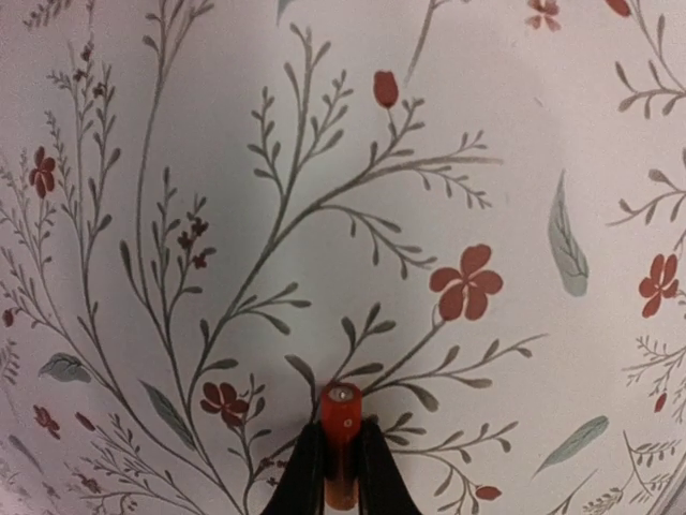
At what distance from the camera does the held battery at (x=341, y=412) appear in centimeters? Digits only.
8.1
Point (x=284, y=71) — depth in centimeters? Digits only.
7.3
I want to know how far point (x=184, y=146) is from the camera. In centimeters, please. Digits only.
7.9
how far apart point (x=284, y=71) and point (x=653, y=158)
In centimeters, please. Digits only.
9.6
